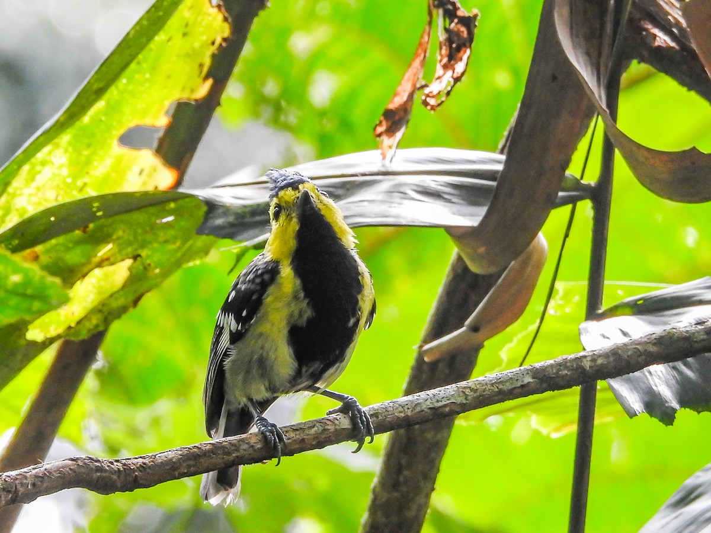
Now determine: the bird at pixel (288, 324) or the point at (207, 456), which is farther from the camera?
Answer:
The bird at pixel (288, 324)
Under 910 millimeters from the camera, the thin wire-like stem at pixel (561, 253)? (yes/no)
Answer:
Yes
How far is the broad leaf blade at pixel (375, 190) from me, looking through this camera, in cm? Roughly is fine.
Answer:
40 centimeters
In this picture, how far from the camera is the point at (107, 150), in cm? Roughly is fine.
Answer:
43 centimeters
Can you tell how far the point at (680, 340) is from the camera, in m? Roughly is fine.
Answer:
0.33 meters
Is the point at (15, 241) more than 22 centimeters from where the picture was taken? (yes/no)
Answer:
Yes
